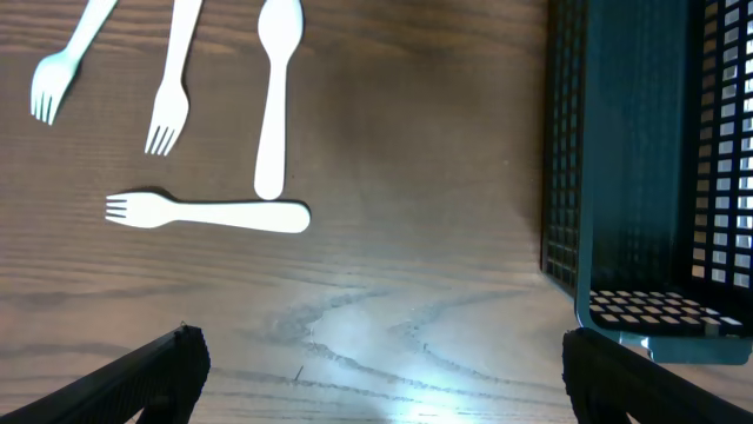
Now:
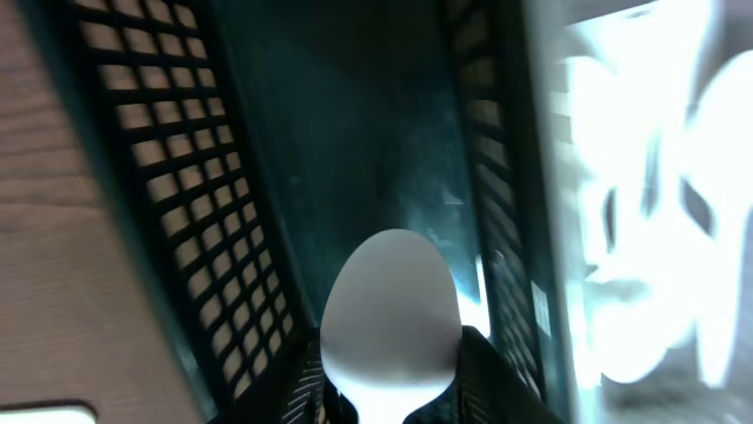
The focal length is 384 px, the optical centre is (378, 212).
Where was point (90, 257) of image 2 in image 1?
[378, 83]
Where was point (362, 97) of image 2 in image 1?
[618, 20]
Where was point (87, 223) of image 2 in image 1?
[390, 57]
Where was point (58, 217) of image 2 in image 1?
[368, 48]
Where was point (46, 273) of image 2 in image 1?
[332, 89]
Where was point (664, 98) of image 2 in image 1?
out of view
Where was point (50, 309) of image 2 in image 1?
[318, 119]
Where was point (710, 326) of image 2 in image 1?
out of view
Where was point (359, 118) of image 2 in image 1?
[612, 32]
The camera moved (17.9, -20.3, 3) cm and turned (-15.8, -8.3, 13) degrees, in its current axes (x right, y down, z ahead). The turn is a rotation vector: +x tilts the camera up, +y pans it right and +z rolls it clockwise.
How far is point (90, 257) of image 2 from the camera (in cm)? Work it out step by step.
Same point in image 1: (378, 83)
Lens distortion: small
Corrected for the turn = (378, 83) rotated by (15.8, 8.3, -13) degrees = (391, -54)
Disparity in y = -54 − 257 = -311 px
Pixels from centre = -54 − 212 = -266 px
Depth = (focal length × move down − pixels from centre × move ahead) ÷ disparity = (384 × (-20.3) − (-266) × 3) ÷ (-311) = (-7795.2 − (-798)) ÷ (-311) = -6997.2 ÷ (-311) = 22.5 cm
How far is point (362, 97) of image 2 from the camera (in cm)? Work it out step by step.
Same point in image 1: (618, 20)
Lens distortion: small
Corrected for the turn = (618, 20) rotated by (15.8, 8.3, -13) degrees = (695, -258)
Disparity in y = -258 − 97 = -355 px
Pixels from centre = -258 − 212 = -470 px
Depth = (focal length × move down − pixels from centre × move ahead) ÷ disparity = (384 × (-20.3) − (-470) × 3) ÷ (-355) = (-7795.2 − (-1410)) ÷ (-355) = -6385.2 ÷ (-355) = 18.0 cm
